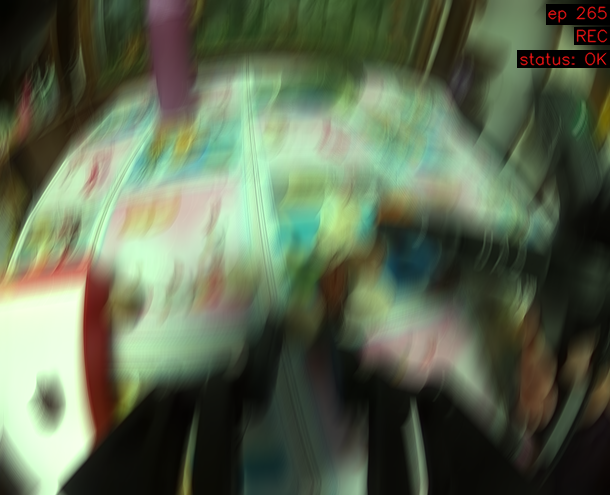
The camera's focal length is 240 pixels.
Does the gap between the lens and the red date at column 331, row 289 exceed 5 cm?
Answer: yes
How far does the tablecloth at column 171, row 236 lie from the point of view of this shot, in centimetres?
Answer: 15.1 cm
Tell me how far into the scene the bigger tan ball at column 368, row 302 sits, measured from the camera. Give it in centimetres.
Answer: 11.4 cm
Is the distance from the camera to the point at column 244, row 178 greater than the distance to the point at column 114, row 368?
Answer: yes
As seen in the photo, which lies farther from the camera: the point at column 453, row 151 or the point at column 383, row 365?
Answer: the point at column 453, row 151
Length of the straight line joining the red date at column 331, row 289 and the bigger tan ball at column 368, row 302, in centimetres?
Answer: 2.3 cm
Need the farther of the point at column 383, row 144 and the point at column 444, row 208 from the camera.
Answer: the point at column 383, row 144
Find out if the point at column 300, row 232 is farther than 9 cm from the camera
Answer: yes
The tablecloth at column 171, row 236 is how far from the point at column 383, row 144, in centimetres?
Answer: 25.9 cm
